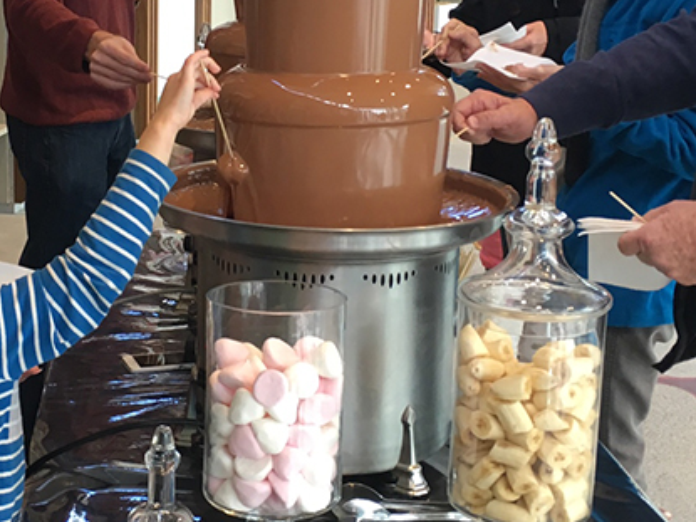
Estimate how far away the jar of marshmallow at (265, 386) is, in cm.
103.4
